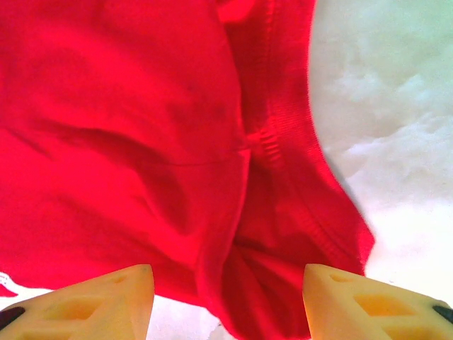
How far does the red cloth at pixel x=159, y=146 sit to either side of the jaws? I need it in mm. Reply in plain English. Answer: The TCP must translate sideways to align with the red cloth at pixel x=159, y=146, by 35 mm to the left.
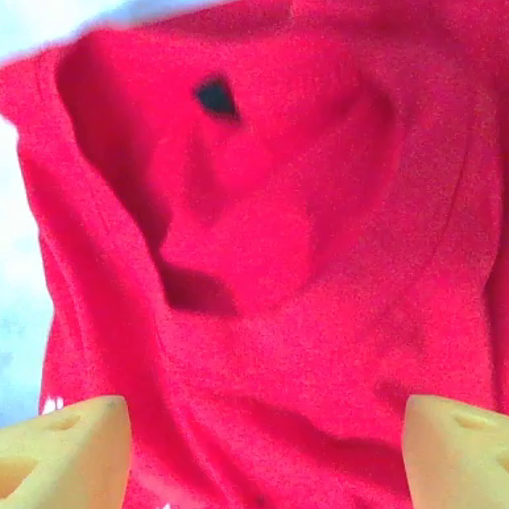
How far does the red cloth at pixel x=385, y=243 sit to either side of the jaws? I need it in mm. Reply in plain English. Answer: The TCP must translate sideways to align with the red cloth at pixel x=385, y=243, by 36 mm to the right.
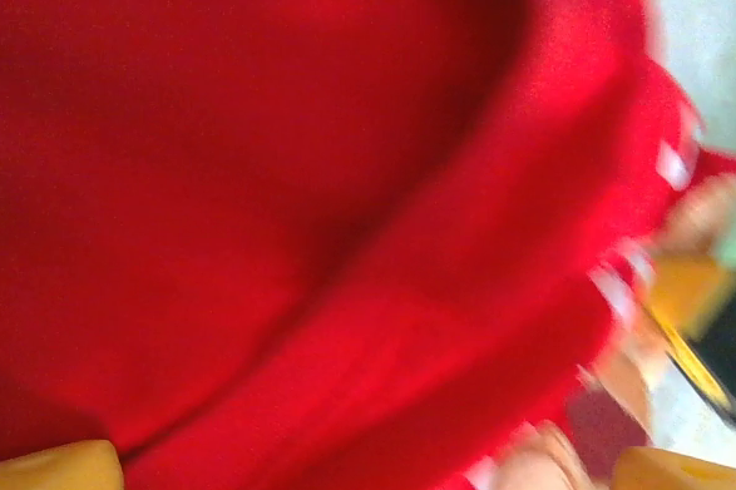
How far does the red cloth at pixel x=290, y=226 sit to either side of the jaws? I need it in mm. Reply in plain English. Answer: The TCP must translate sideways to align with the red cloth at pixel x=290, y=226, by 17 mm to the left.
